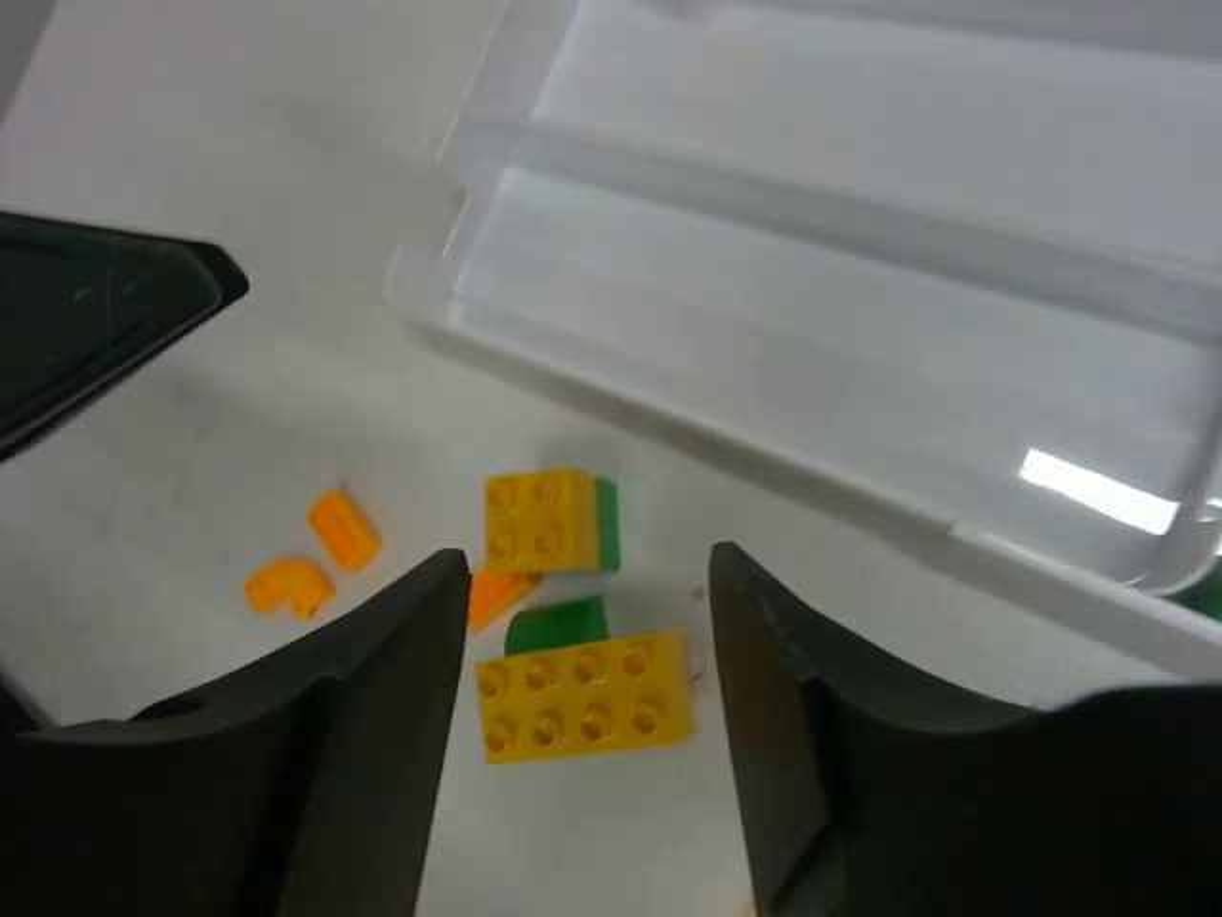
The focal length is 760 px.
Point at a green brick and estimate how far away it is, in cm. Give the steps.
Location: (569, 621)
Opposite edges: (507, 634), (605, 617)
Apparent size = √((605 − 507)² + (634 − 617)²) = 99 px
Actual size ≈ 3.4 cm
Distance from the camera = focal length × actual size ÷ apparent size = 760 × 3.4 ÷ 99 = 26.1 cm
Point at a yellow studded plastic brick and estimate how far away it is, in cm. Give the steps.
Location: (613, 696)
Opposite edges: (481, 715), (687, 685)
Apparent size = √((687 − 481)² + (715 − 685)²) = 208 px
Actual size ≈ 6.4 cm
Distance from the camera = focal length × actual size ÷ apparent size = 760 × 6.4 ÷ 208 = 23.4 cm
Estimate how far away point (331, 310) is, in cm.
33.4
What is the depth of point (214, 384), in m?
0.35
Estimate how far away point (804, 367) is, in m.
0.25
